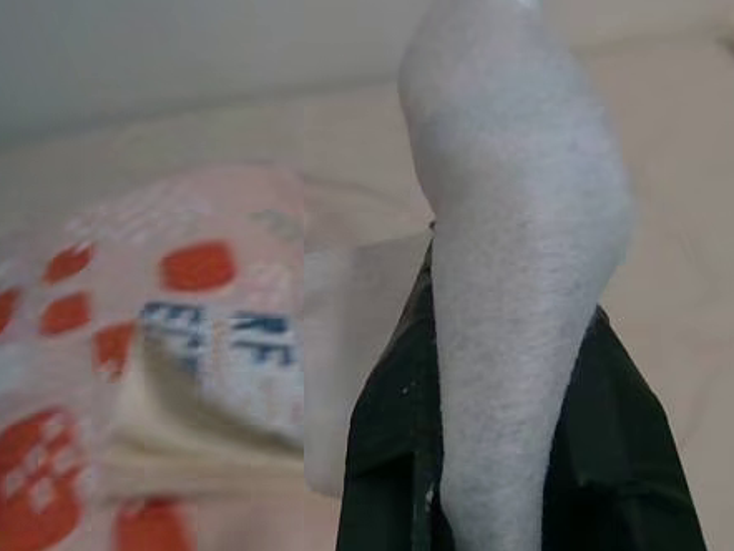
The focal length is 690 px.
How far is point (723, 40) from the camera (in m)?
1.075
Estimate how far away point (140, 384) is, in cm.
41.5
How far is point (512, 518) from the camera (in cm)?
5.8
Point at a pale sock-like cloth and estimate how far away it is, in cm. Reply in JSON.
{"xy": [518, 168], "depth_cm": 7.1}
